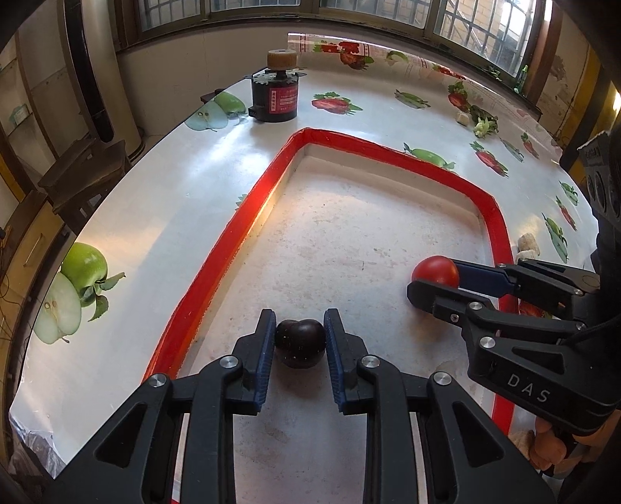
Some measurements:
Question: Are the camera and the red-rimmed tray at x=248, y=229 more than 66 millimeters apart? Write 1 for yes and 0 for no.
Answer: 1

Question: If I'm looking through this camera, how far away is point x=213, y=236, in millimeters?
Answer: 165

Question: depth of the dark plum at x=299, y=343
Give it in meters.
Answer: 0.110

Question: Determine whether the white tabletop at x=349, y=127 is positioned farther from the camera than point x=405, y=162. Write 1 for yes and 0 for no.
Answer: 1

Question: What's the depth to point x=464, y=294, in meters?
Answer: 0.107

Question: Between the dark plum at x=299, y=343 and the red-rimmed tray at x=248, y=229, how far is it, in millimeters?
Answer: 81

